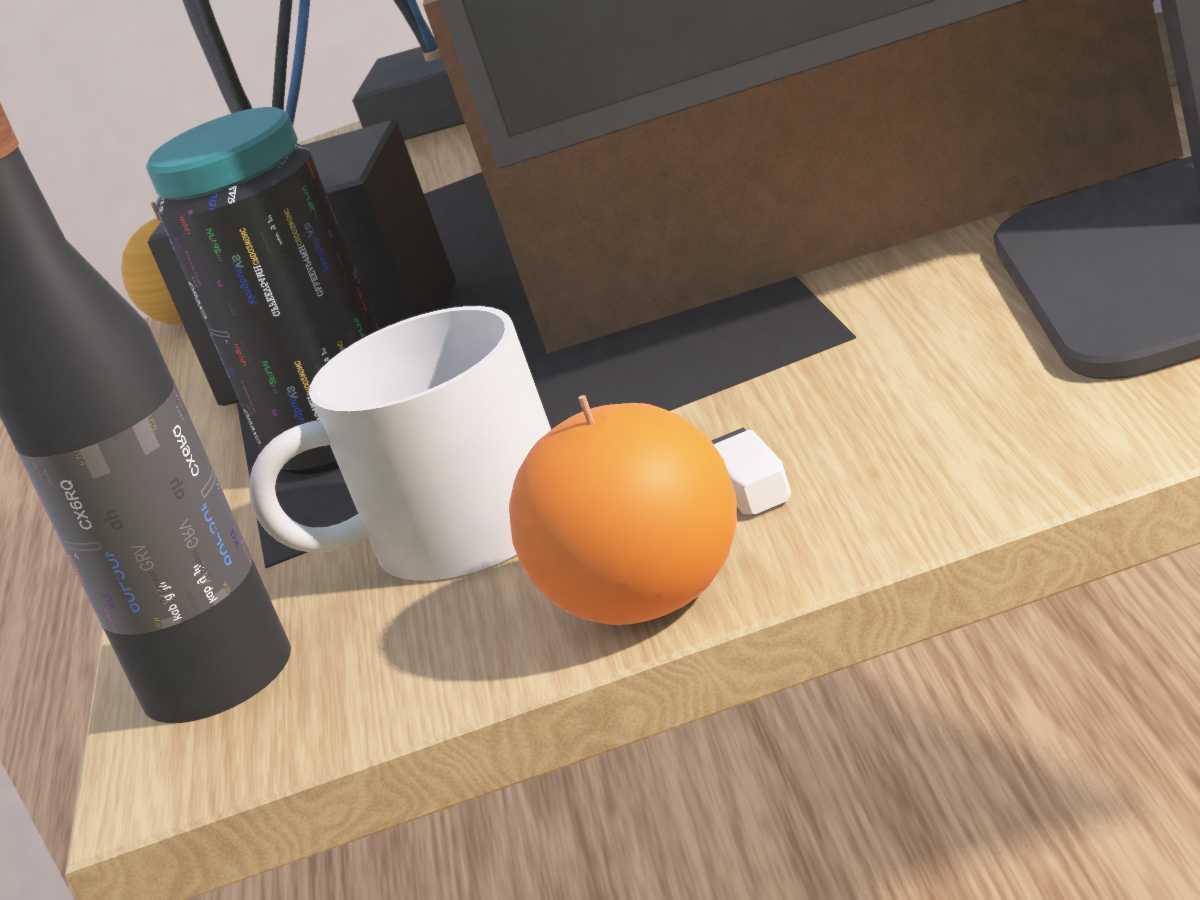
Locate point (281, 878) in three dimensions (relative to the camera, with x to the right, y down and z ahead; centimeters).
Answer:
(-28.2, 38.0, 189.2)

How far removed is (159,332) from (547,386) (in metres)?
0.325

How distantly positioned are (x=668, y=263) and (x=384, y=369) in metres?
0.168

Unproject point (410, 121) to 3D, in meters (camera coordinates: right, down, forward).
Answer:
(-0.121, -0.209, 1.358)

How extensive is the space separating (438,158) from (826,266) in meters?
0.408

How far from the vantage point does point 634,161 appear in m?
0.945

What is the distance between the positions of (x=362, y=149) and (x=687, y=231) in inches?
6.90

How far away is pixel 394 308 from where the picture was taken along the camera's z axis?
1.015m

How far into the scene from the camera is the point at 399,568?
2.711ft

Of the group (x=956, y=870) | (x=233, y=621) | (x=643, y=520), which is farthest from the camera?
(x=956, y=870)

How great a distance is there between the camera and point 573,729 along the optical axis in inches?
28.60

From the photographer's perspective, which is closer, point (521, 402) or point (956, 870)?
point (521, 402)

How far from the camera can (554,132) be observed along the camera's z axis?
0.822 meters

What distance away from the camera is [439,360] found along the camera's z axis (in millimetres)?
863

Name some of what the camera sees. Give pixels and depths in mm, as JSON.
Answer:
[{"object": "mug", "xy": [418, 446], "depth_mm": 791}, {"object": "jar", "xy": [262, 264], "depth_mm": 893}]

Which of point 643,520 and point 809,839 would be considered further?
point 809,839

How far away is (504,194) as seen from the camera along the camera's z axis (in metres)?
0.949

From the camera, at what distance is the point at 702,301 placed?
975mm
